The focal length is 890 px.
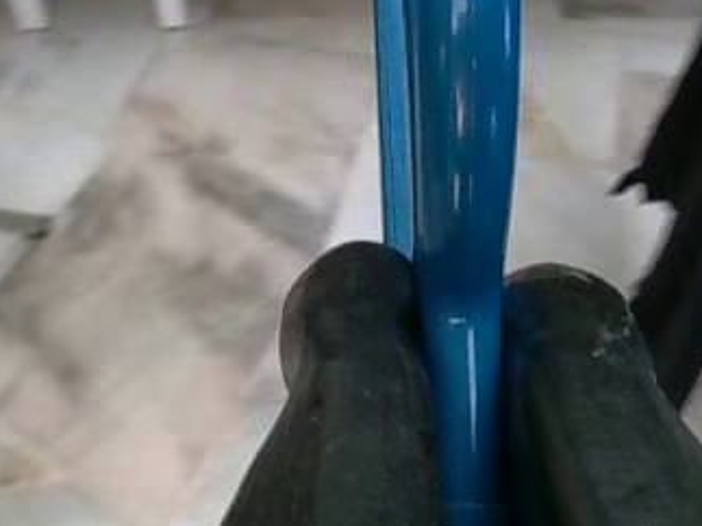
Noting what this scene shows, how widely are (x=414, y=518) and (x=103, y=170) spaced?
1069 millimetres

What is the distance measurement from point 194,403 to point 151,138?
382 millimetres

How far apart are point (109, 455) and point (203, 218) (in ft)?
0.990

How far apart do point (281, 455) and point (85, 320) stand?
3.033ft

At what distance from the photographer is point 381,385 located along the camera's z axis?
0.236 ft

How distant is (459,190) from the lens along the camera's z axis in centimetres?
7.6

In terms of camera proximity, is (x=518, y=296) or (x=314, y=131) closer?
(x=518, y=296)

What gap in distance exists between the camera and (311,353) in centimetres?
7.8

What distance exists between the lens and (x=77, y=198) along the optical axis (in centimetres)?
105.1

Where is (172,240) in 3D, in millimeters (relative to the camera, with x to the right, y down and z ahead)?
(-203, -26, 1012)

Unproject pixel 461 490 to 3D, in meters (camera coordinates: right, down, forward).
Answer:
(0.010, 0.020, 0.076)

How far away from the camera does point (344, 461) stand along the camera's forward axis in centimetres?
6.3

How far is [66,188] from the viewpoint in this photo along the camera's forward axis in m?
1.060

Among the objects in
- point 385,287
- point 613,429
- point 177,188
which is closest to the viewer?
point 613,429

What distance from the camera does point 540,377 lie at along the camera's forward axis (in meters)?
0.072

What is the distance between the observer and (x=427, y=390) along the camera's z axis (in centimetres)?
7.6

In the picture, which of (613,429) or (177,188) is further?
(177,188)
